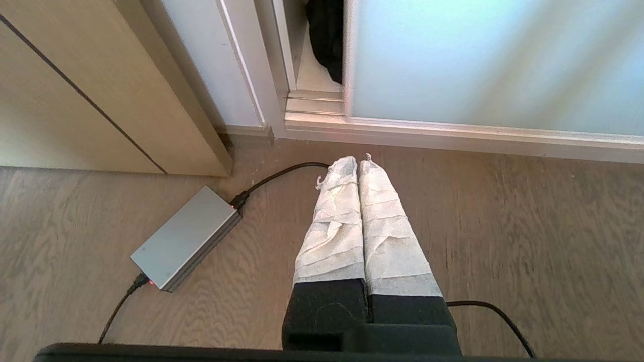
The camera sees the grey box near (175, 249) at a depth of 27 in.
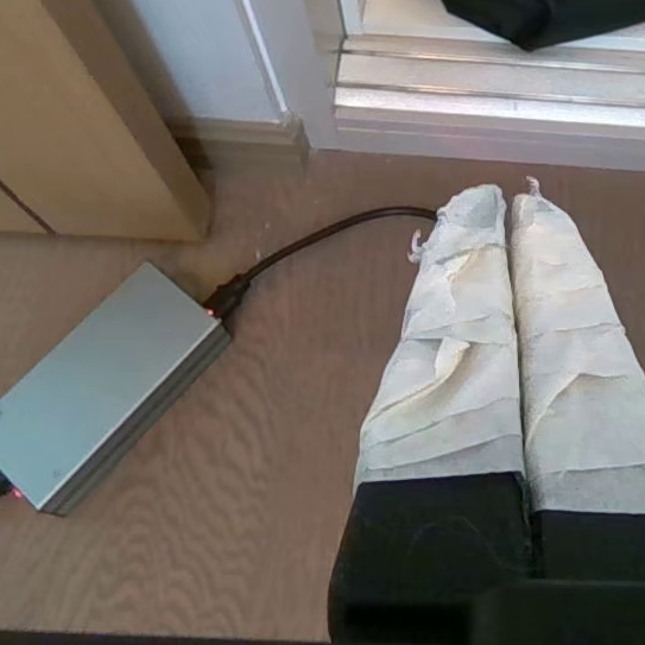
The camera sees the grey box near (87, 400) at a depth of 27 in.
